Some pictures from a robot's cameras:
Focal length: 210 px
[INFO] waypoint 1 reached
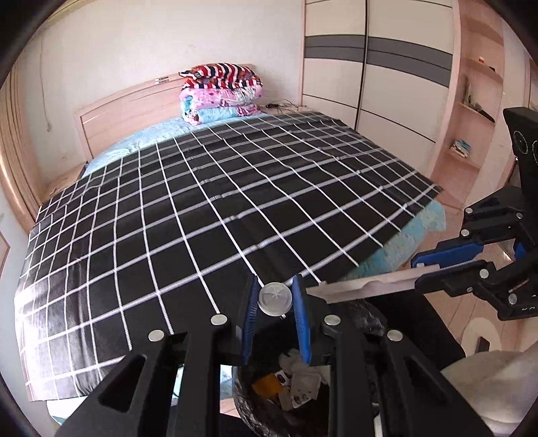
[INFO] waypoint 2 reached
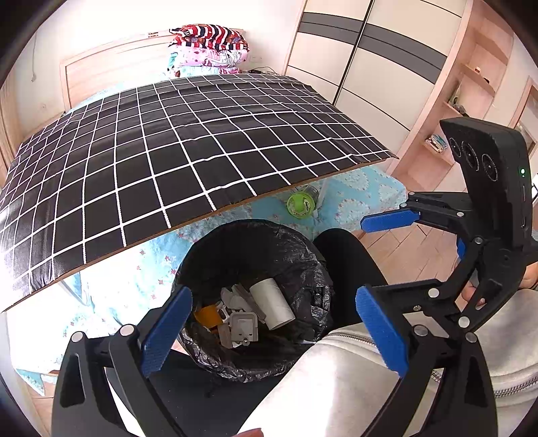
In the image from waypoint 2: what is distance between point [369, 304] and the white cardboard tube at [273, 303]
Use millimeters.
Somewhere around 315 mm.
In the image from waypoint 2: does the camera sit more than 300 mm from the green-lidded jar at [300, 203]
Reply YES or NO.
YES
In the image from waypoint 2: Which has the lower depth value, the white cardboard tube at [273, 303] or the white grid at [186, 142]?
The white grid is the nearer one.
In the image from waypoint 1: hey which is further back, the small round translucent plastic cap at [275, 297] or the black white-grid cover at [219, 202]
It would be the black white-grid cover.
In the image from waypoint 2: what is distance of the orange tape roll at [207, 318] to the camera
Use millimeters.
About 350 mm from the camera.
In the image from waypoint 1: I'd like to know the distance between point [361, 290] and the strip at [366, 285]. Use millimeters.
They're about 4 mm apart.
